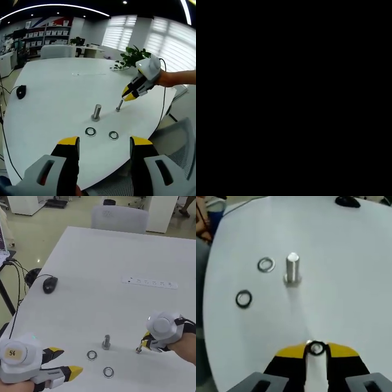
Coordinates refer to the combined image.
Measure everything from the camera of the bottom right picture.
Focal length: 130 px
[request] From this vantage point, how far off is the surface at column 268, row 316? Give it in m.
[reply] 0.208 metres
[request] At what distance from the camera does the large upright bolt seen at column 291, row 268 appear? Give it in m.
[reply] 0.187 metres
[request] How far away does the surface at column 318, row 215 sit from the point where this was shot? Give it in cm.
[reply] 32.6 centimetres
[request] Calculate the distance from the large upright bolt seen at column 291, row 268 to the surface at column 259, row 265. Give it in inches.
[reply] 3.6 inches
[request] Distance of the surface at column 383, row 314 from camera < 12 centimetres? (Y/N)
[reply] N
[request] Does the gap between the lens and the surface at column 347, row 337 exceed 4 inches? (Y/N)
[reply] Y
